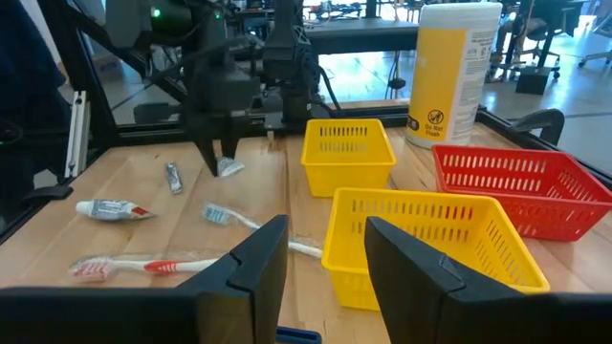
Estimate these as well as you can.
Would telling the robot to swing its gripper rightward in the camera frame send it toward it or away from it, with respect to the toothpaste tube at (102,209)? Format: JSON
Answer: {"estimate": "away from it"}
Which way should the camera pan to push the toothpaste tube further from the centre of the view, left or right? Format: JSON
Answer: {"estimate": "right"}
